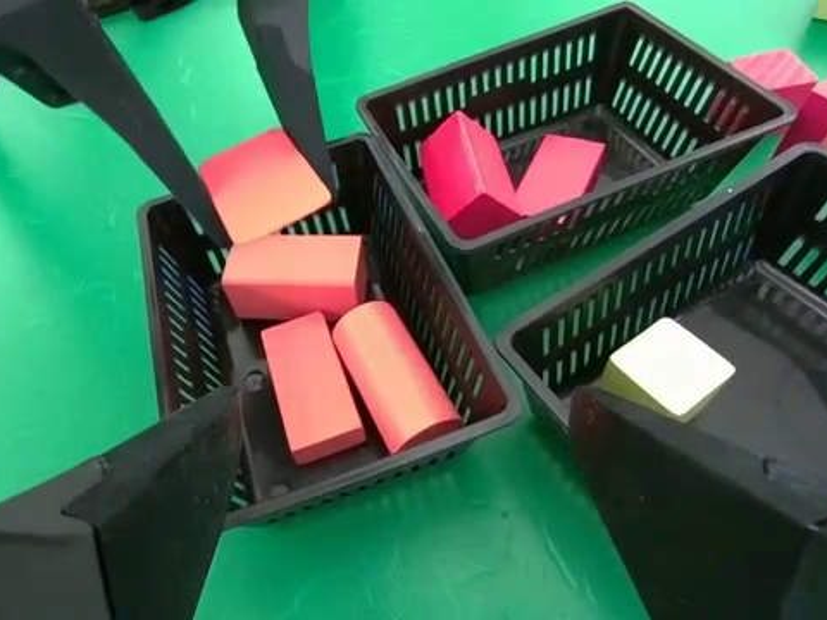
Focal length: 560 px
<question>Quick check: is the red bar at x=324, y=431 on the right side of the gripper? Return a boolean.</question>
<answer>false</answer>
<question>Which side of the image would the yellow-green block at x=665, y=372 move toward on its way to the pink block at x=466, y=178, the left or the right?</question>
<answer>left</answer>
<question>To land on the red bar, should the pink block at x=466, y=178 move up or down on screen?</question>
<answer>down</answer>
